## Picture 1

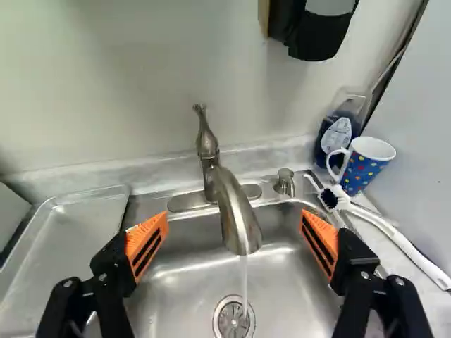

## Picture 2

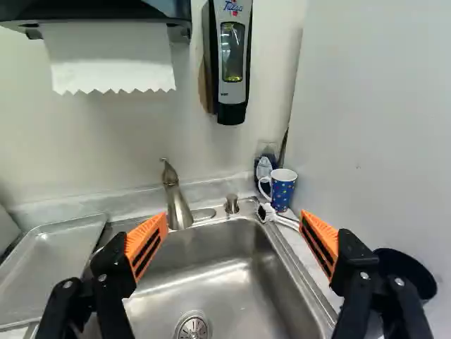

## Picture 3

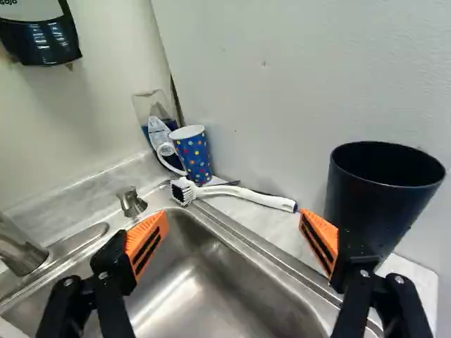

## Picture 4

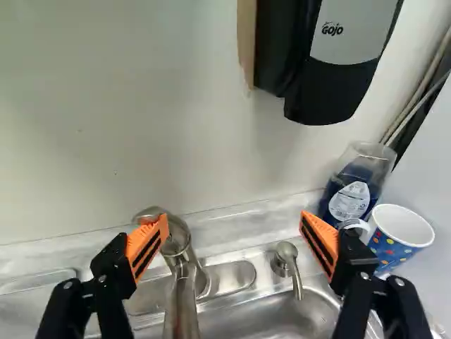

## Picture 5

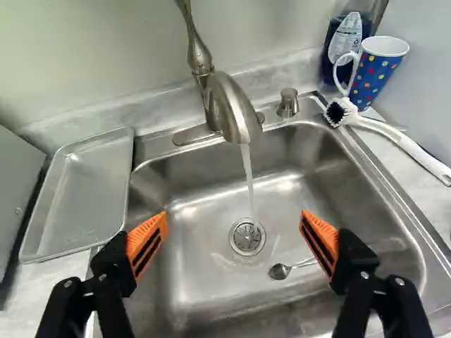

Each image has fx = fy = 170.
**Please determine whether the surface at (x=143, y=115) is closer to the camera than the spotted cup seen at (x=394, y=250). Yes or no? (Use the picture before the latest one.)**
Yes

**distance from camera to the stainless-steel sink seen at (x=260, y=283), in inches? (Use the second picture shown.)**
22.6

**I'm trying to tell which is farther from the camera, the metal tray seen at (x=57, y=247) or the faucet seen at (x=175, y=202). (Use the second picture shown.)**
metal tray

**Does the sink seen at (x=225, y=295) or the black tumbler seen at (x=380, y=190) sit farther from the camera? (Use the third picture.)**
sink

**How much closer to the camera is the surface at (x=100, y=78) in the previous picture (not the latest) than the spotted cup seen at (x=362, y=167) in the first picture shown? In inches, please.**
7.2

